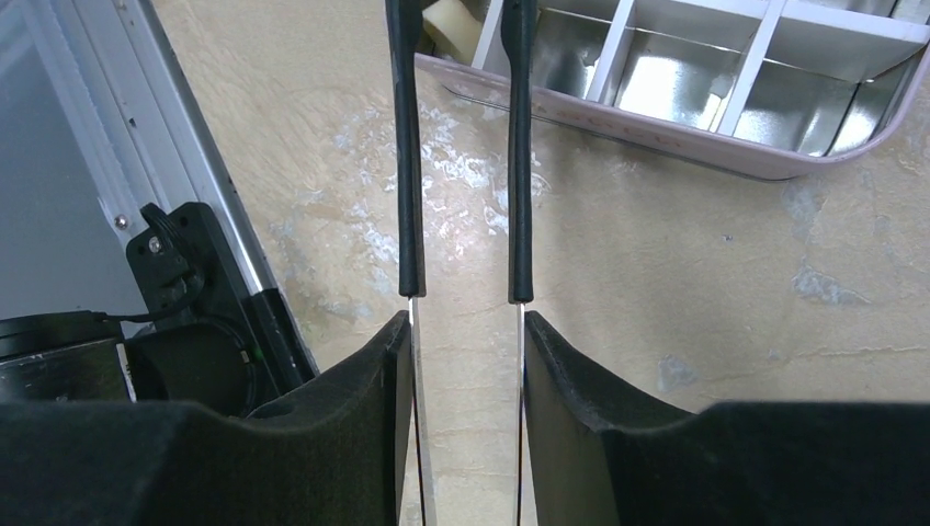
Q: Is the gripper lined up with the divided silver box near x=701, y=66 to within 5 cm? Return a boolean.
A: false
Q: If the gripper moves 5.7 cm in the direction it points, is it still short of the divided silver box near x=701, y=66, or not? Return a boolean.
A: true
